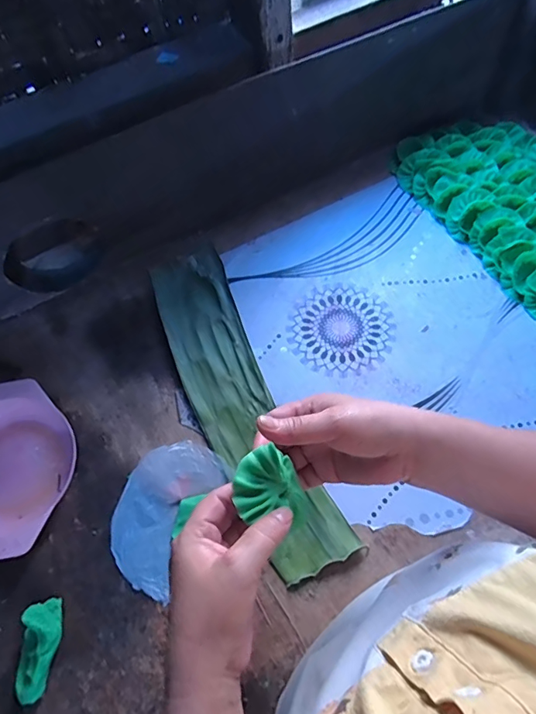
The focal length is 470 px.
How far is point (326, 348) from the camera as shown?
58.1 centimetres

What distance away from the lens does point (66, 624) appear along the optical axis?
0.468 metres

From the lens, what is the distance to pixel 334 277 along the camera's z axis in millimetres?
625

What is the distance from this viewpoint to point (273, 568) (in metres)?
0.479

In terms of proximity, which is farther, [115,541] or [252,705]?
[115,541]

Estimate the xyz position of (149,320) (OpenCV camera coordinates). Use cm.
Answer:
(-15.1, -4.7, 60.4)

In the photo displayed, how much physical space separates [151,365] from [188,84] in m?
0.337

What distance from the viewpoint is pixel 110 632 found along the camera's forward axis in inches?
18.24

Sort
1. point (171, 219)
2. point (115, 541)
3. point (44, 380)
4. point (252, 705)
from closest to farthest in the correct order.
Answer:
point (252, 705), point (115, 541), point (44, 380), point (171, 219)

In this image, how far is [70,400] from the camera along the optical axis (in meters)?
0.565

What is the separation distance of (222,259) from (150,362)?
16.9 cm

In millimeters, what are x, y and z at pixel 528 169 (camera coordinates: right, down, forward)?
(356, -256, 645)

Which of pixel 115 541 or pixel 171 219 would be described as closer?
pixel 115 541

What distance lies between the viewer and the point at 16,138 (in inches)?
21.28

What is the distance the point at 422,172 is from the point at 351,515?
480 mm

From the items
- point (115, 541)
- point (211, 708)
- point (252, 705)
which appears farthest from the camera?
point (115, 541)

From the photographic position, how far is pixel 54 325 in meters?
0.607

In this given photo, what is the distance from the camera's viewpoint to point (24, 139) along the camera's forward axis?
0.540 meters

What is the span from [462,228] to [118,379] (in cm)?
49.3

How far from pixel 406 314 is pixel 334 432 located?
0.328 m

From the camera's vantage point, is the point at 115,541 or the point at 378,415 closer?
the point at 378,415

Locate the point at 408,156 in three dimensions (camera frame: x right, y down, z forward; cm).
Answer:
(20.5, -29.3, 68.8)

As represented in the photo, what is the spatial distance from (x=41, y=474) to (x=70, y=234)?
0.303 meters
